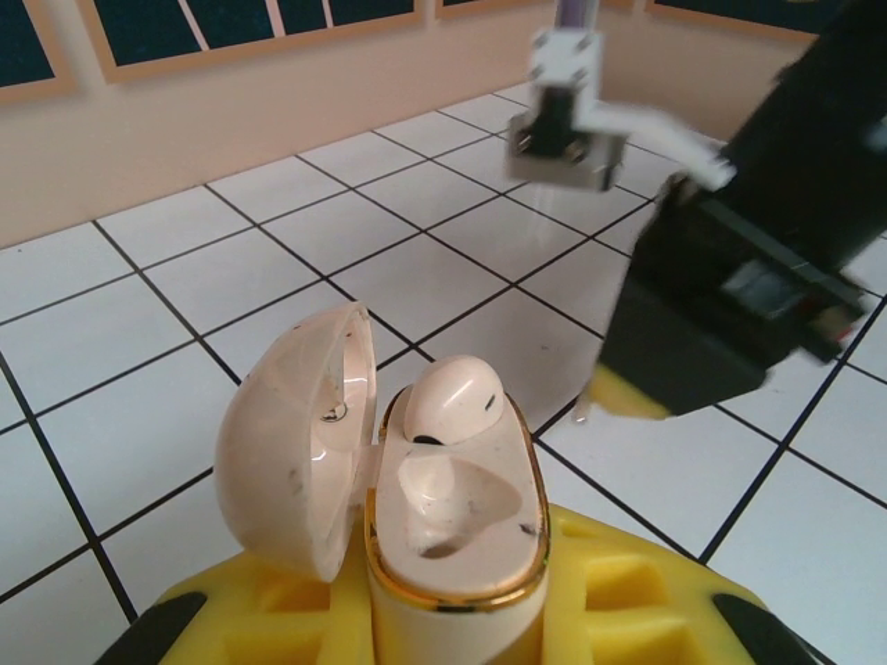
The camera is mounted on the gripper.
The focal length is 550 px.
Is the lid closer to the right or left edge of the photo? Return JSON. Answer: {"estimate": "left"}
Explaining to a person looking back at the camera: is the lid on their right or left relative to the small pale earbud located at (458, 398)? Return JSON. Answer: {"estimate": "right"}
